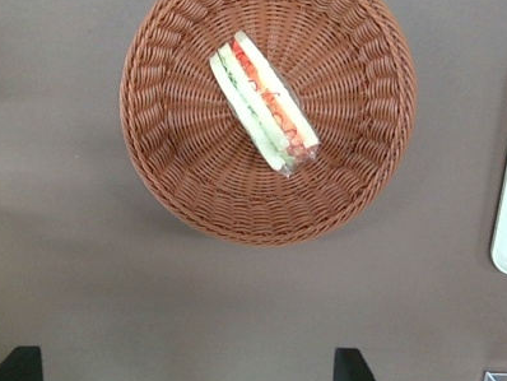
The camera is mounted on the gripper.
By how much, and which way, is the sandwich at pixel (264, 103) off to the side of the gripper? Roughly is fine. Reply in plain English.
Measured sideways from the fingers, the position of the sandwich at pixel (264, 103) is 5 centimeters to the right.
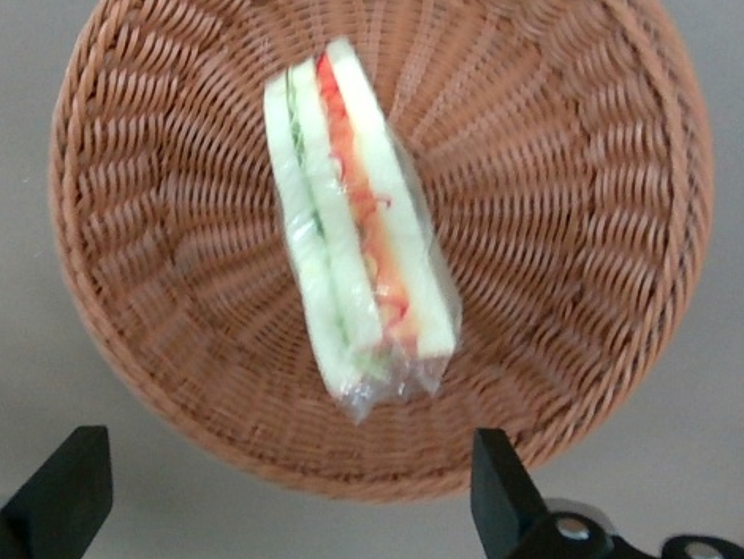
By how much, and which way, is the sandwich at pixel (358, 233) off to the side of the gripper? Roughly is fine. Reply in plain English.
Measured sideways from the fingers, the position of the sandwich at pixel (358, 233) is 2 centimeters to the right.
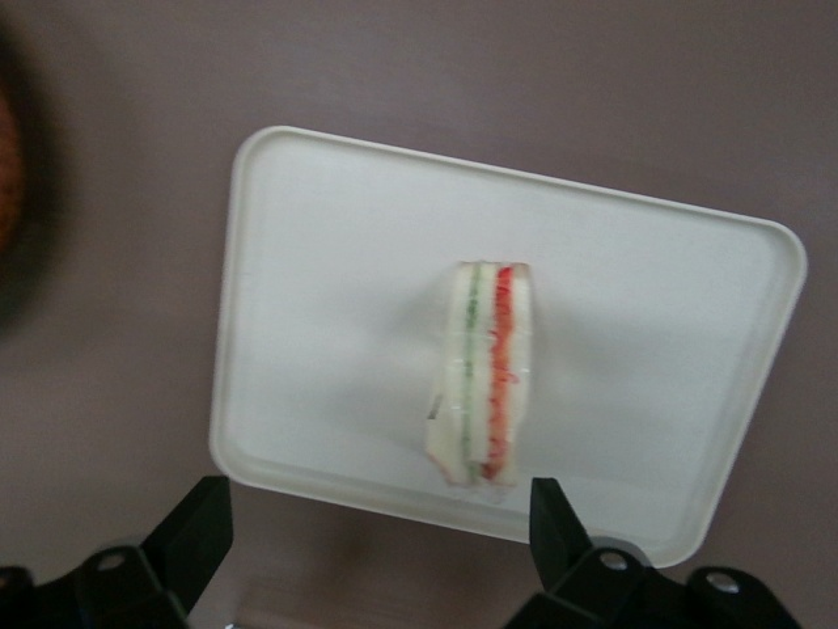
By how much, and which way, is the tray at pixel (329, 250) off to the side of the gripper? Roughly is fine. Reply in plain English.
Measured sideways from the fingers, the position of the tray at pixel (329, 250) is 5 centimeters to the left.
